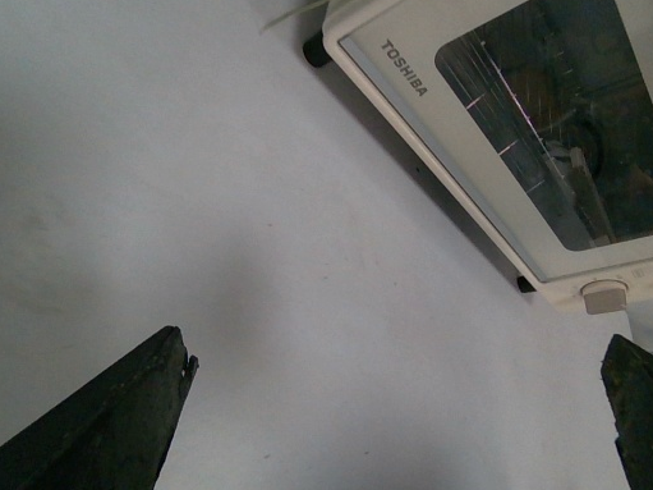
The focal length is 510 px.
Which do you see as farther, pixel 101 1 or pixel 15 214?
pixel 101 1

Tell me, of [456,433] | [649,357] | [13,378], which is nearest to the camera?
[649,357]

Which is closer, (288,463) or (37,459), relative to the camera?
(37,459)

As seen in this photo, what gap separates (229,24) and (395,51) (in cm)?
8.6

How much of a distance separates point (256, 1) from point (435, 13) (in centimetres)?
10.0

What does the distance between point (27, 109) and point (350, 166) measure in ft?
0.596

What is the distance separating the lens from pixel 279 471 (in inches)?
8.05

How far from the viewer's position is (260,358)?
8.40 inches

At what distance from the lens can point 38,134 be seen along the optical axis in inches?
6.57

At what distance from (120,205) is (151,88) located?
0.182 feet

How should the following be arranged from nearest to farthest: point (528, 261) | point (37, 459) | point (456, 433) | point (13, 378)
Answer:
point (37, 459)
point (13, 378)
point (456, 433)
point (528, 261)

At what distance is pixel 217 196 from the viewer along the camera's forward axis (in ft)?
0.722

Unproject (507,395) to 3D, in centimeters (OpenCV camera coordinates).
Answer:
(14.6, 12.1, 40.2)

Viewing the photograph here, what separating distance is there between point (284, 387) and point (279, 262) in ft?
0.184

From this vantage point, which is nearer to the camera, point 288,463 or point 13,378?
point 13,378

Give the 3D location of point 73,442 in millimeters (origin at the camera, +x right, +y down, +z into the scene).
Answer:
(-33, 26, 67)

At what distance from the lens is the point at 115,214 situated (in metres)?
0.180

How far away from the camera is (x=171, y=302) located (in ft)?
0.616

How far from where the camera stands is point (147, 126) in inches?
7.94

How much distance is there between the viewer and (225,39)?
0.253m

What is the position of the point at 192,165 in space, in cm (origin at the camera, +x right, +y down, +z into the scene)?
(-5.6, -3.3, 21.4)

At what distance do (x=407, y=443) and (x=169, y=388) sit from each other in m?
0.218

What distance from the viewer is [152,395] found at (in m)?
0.085
